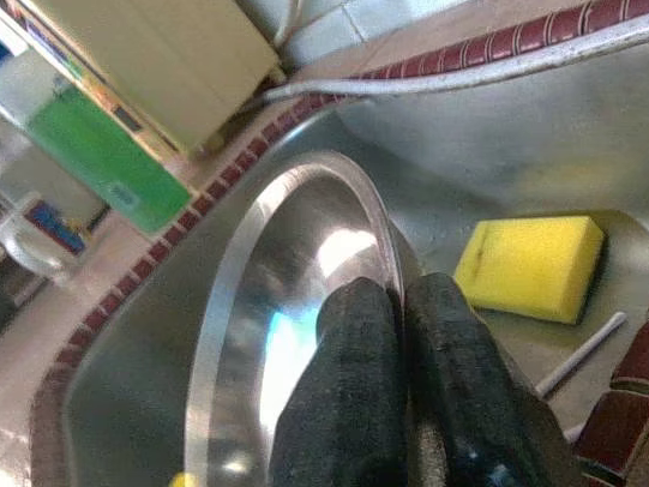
Find the true width of the yellow sponge @ (530, 265). Measure in cm.
Answer: Looks like 9.1 centimeters.
what is distance of the yellow sponge @ (530, 265) to the camera
Measure in cm.
Answer: 30.7 centimeters or so.
